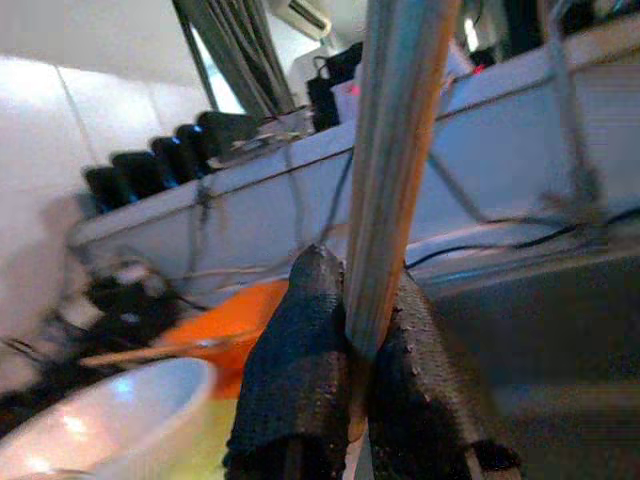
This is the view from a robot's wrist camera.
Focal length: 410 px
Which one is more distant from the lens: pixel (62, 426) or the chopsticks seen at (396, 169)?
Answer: pixel (62, 426)
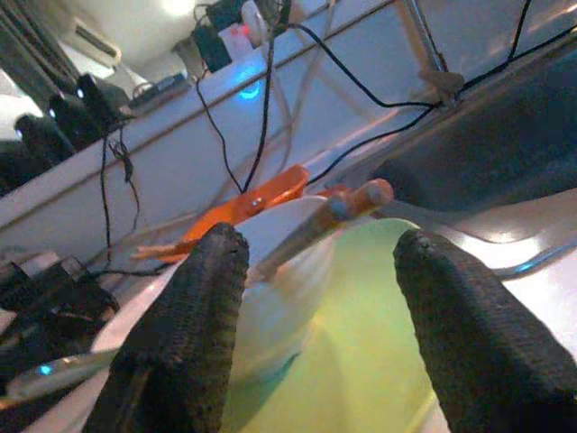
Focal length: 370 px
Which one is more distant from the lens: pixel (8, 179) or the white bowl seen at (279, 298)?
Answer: pixel (8, 179)
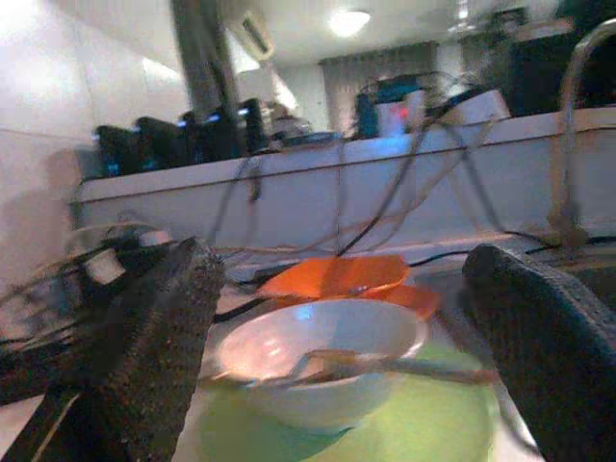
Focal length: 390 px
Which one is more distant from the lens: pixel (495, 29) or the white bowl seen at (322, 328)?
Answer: pixel (495, 29)
